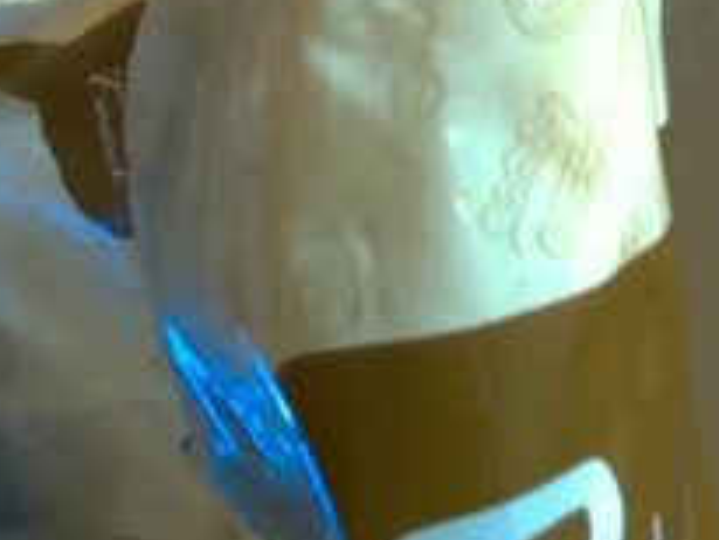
Depth to the spot at x=327, y=278, please.
0.063 metres.

How far does the spot at x=454, y=275 lie from the point of view of this shot?
0.062 metres.

Going by depth from the camera, is the spot at x=685, y=219 the nearer one relative to the spot at x=647, y=198? Write 1 for yes and 0 for no.
0

Identify whichever of the spot at x=524, y=538 and the spot at x=699, y=29 lies farther from the camera.
The spot at x=699, y=29.

Is the spot at x=717, y=282 less than 0.44 metres away from where the picture was taken? Write 1 for yes and 0 for no.
1

